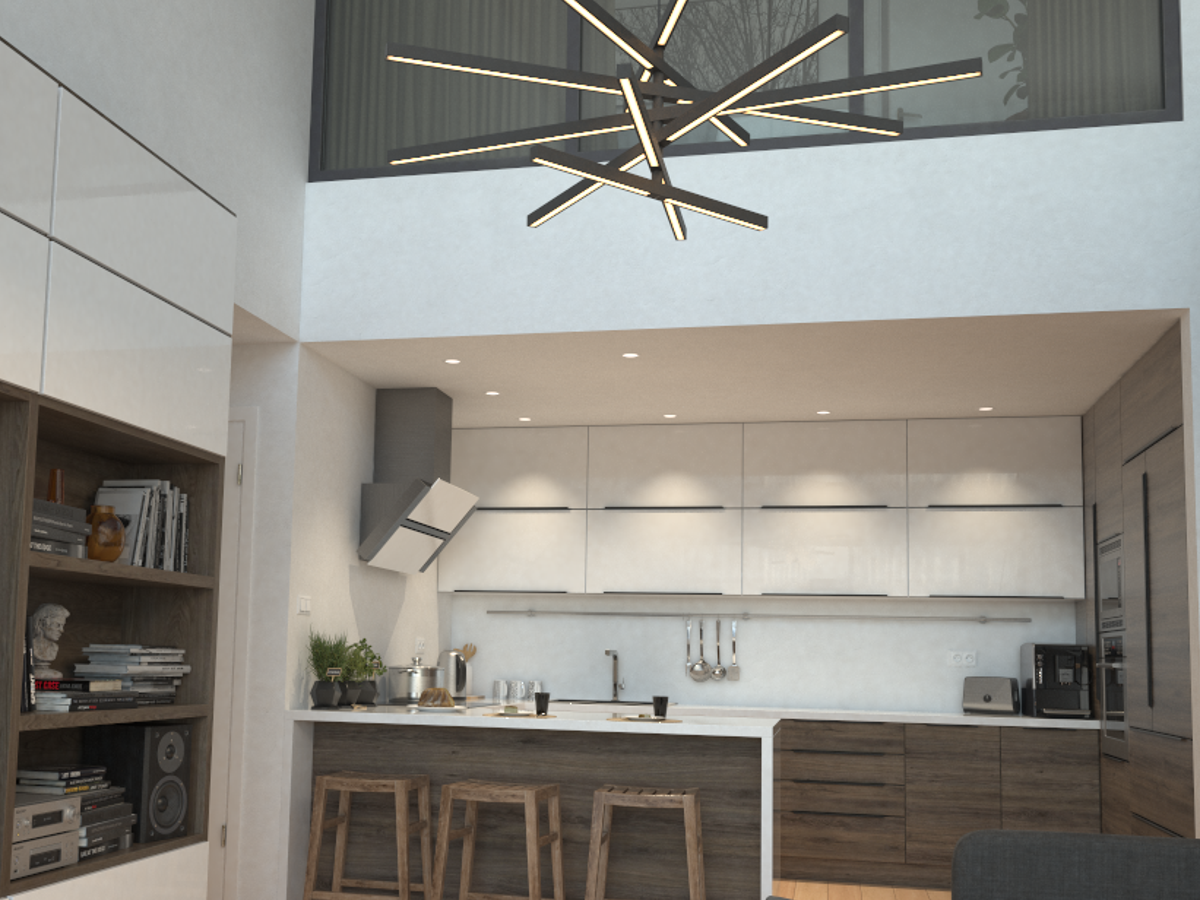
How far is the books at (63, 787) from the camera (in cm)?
356.7
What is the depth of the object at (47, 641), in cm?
355.3
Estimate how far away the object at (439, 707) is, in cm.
558.8
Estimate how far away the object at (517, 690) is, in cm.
750.9
